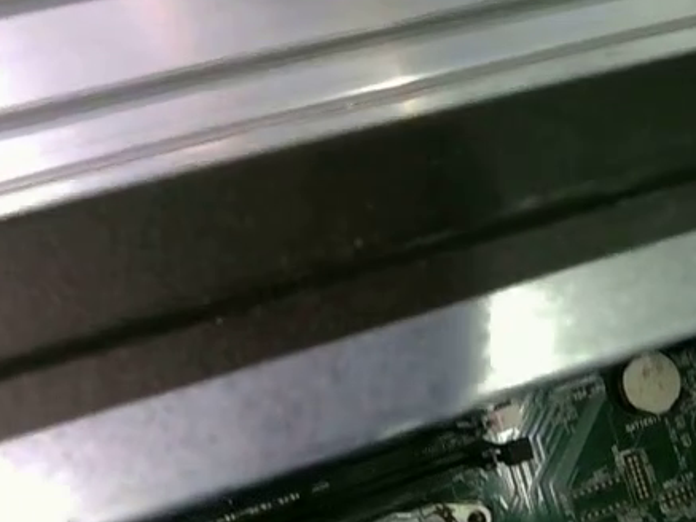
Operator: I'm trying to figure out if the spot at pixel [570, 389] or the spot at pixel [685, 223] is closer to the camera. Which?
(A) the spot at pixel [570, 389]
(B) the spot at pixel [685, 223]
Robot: (B) the spot at pixel [685, 223]
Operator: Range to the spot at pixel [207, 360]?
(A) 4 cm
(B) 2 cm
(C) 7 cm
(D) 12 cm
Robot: (A) 4 cm
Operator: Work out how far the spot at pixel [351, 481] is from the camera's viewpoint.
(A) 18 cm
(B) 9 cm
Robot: (A) 18 cm
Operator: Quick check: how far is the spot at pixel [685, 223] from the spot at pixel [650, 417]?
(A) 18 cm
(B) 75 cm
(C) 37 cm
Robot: (A) 18 cm
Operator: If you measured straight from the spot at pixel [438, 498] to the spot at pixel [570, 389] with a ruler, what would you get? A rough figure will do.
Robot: 6 cm
